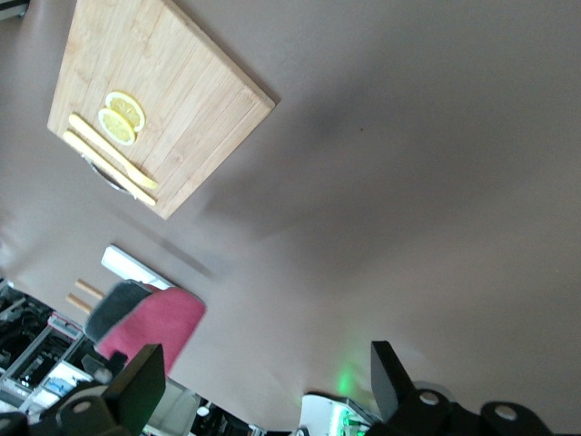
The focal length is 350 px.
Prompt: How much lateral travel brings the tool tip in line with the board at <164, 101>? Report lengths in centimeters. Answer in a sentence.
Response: The horizontal offset in the image from the tool tip to the board at <164, 101> is 14.8 centimeters left.

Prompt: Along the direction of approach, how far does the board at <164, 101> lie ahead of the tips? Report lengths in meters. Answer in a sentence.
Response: The forward offset of the board at <164, 101> from the gripper's fingertips along the tool axis is 0.301 meters.

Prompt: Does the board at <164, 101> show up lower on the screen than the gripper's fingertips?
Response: No.

